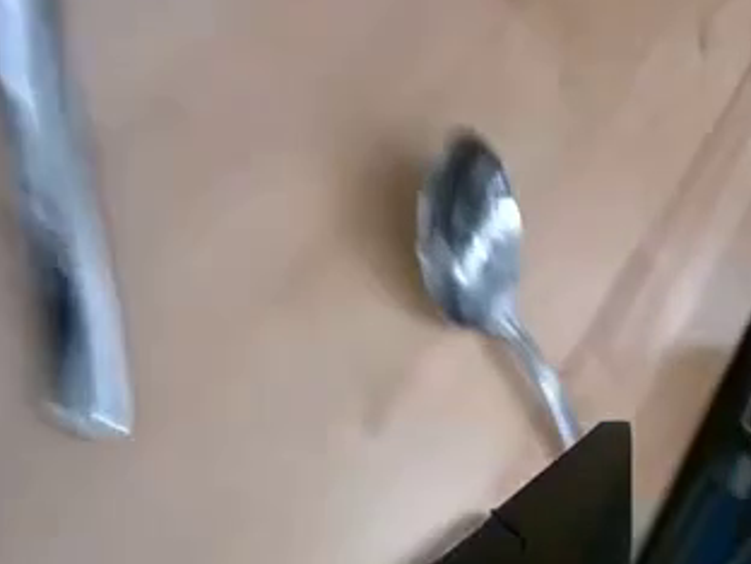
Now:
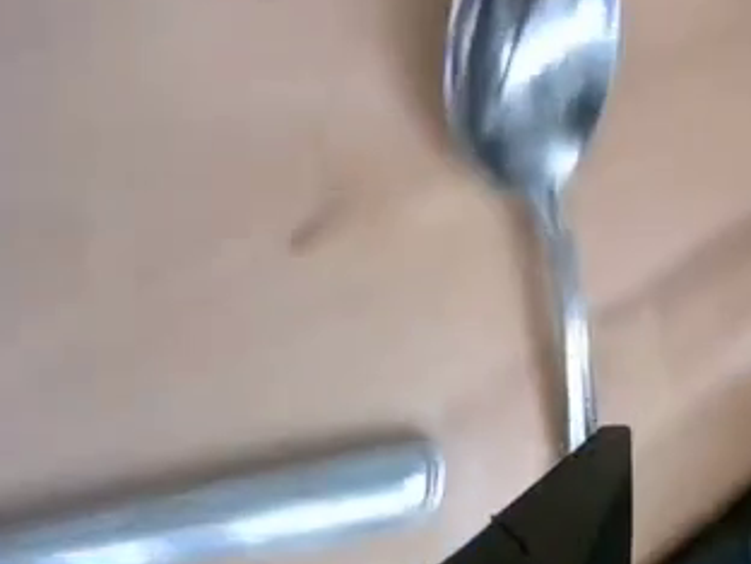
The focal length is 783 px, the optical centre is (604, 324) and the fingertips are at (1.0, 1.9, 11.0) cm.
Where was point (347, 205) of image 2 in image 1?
[391, 390]
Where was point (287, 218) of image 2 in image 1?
[353, 418]
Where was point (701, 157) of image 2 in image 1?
[588, 235]
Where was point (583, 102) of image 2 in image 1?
[511, 262]
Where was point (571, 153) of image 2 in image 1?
[512, 289]
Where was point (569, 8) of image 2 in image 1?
[491, 216]
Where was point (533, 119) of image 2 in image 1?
[486, 286]
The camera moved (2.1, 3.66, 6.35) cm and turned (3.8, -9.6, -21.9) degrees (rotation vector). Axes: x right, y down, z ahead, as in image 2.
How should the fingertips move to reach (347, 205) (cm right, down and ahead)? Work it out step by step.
In image 1: (391, 390)
Lens distortion: small
With the camera's turn undone = (391, 390) rotated by (-3.8, 9.6, 21.9) degrees = (505, 381)
Disparity in y = 381 - 205 = 176 px
Pixels from centre = 381 - 324 = 57 px
Depth = (focal length * move down - pixels from centre * move ahead) / disparity = (783 * 3.66 - 57 * 6.35) / 176 = (2865.78 - 361.95) / 176 = 2503.83 / 176 = 14.2 cm
Right of the camera = (x - centre x) * depth / focal length = (347 - 604) * 14.2 / 783 = -4.7 cm
Down from the camera = (y - centre y) * depth / focal length = (205 - 324) * 14.2 / 783 = -2.2 cm
Offset = (right, down, depth) - fingertips = (-4.7, -2.2, 14.2) - (1.0, 1.9, 11.0) = (-5.7, -4.1, 3.2) cm
Would closing now pinch that exact spot? no
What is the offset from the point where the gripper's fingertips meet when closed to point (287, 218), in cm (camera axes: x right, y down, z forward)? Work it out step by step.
In image 1: (353, 418)
Lens distortion: small
With the camera's turn undone = (353, 418) rotated by (-3.8, 9.6, 21.9) degrees = (462, 392)
Disparity in x = 462 - 287 = 175 px
Pixels from centre = 462 - 604 = -142 px
Depth = (focal length * move right - pixels from centre * move ahead) / disparity = (783 * 2.1 - (-142) * 6.35) / 175 = (1644.3 - (-901.7)) / 175 = 2546 / 175 = 14.5 cm
Right of the camera = (x - centre x) * depth / focal length = (287 - 604) * 14.5 / 783 = -5.9 cm
Down from the camera = (y - centre y) * depth / focal length = (218 - 324) * 14.5 / 783 = -2.0 cm
Offset = (right, down, depth) - fingertips = (-5.9, -2.0, 14.5) - (1.0, 1.9, 11.0) = (-6.9, -3.9, 3.5) cm
Would closing now pinch that exact spot? no
